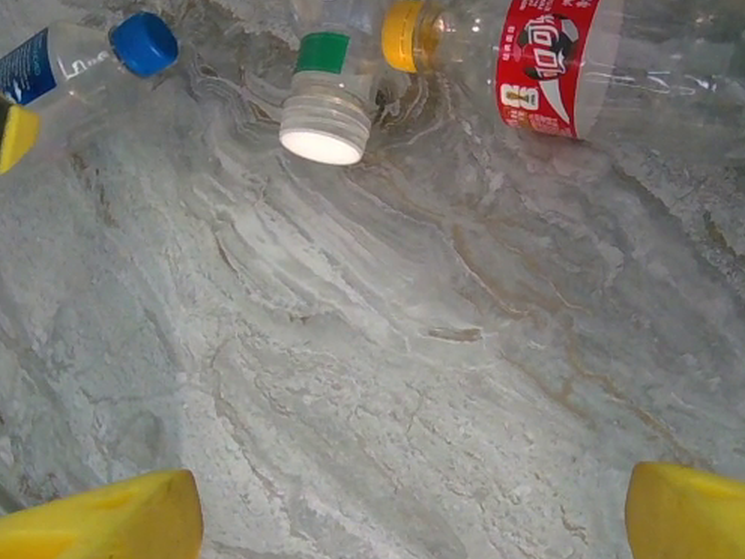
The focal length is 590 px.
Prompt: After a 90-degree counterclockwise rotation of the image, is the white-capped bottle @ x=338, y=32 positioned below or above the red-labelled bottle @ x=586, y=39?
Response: below

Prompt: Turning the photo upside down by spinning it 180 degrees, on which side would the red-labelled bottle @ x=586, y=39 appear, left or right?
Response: left

